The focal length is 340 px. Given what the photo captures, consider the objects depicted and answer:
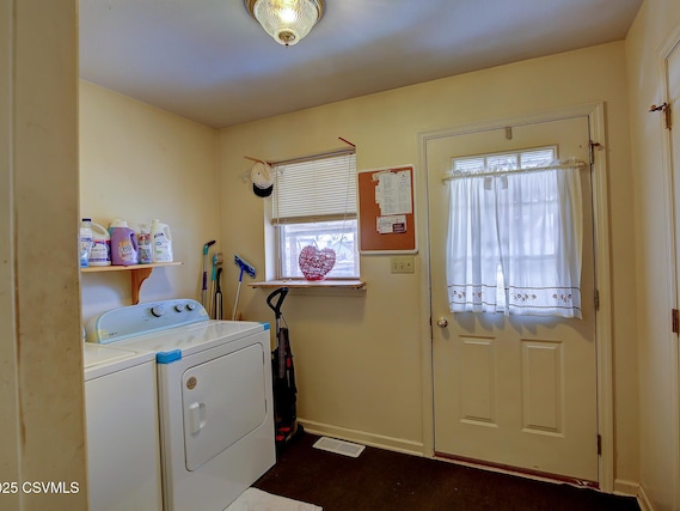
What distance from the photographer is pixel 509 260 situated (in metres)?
1.84

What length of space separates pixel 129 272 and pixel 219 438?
3.89ft

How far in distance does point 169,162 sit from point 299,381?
187cm

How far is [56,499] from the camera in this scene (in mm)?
494

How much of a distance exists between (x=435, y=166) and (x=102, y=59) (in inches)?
75.3

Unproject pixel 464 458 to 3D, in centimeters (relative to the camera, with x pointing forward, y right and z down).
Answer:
(203, 77, 125)

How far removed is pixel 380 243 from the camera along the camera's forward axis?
2.23 meters

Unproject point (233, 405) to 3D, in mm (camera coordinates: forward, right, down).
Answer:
(1896, -583, 827)

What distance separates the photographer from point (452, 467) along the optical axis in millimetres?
2001

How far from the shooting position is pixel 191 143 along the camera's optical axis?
8.74 ft

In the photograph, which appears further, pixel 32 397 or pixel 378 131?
pixel 378 131

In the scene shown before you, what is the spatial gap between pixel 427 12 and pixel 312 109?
1.15 m

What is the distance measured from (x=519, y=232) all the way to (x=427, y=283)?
0.60m

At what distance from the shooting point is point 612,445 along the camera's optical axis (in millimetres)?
1687

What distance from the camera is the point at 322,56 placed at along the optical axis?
182cm

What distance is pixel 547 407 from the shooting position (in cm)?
182

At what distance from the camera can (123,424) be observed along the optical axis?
57.0 inches

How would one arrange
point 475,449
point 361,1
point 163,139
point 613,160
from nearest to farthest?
point 361,1 < point 613,160 < point 475,449 < point 163,139

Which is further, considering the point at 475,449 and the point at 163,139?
the point at 163,139

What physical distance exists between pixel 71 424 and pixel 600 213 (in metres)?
2.16

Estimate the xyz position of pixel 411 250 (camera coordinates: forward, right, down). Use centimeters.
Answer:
(213, 46, -3)

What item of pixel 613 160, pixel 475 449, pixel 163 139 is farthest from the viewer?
pixel 163 139

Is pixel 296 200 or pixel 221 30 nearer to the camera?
pixel 221 30
